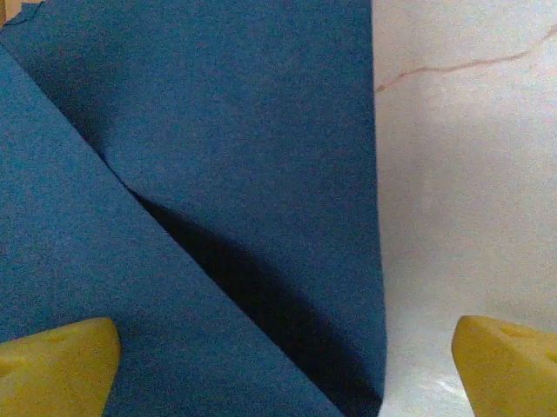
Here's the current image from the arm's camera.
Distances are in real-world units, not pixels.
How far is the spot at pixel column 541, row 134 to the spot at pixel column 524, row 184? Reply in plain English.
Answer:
That's roughly 0.6 inches.
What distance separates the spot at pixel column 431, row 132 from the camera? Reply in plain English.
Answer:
I'd say 4.1 inches.
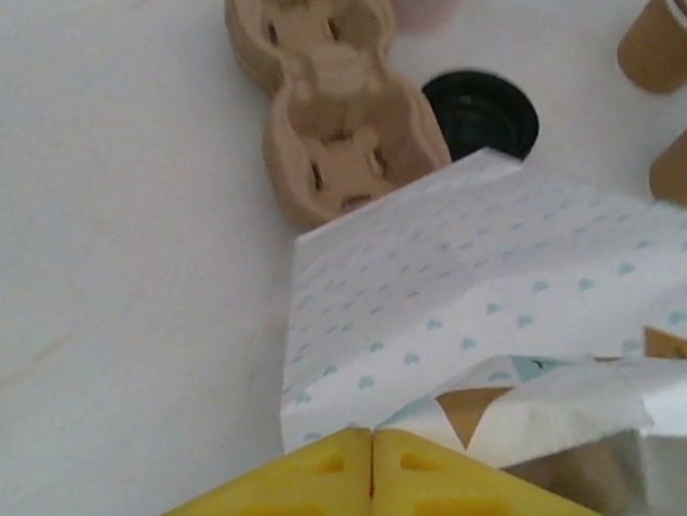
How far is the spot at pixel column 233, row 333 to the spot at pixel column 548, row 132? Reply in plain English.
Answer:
That's roughly 11.8 inches.
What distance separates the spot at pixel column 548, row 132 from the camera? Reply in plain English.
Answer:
I'd say 19.7 inches.
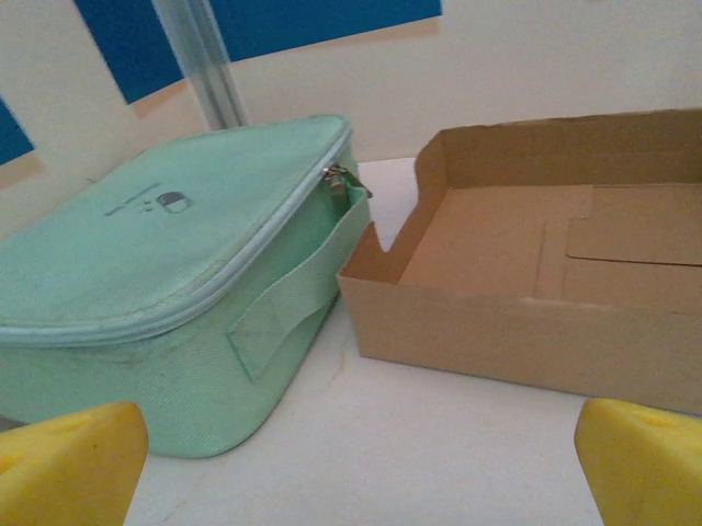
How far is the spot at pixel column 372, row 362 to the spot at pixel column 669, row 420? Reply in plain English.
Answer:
That's roughly 6.9 inches.
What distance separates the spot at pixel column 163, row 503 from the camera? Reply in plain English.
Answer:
I'd say 7.9 inches.
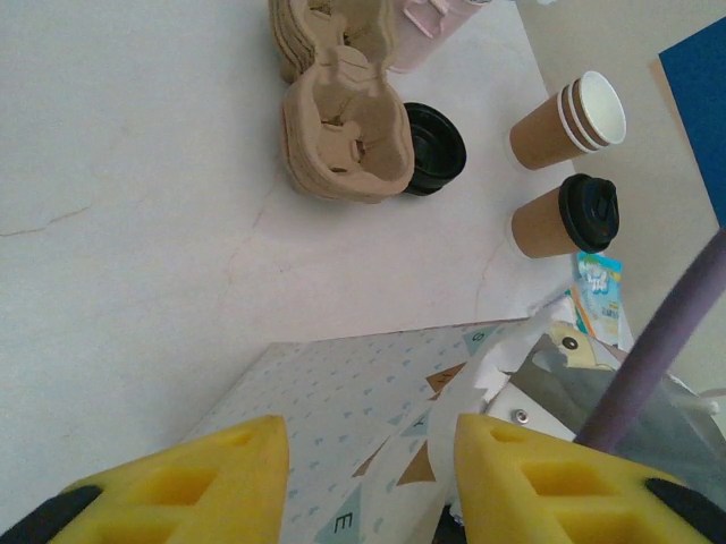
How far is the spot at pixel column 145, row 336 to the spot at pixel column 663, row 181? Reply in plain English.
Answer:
That's roughly 27.3 inches.
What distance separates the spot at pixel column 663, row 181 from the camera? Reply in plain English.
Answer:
I'd say 25.2 inches.
